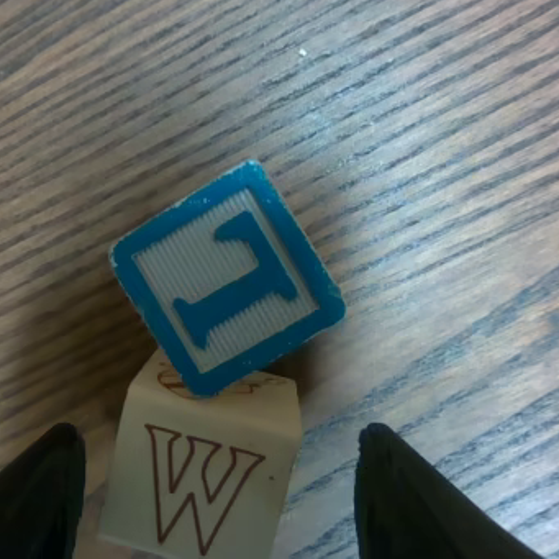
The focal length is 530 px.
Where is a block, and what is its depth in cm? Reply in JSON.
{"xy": [204, 459], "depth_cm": 8.8}
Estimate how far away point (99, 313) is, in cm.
12.0
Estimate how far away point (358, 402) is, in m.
0.12
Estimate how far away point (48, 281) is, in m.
0.12
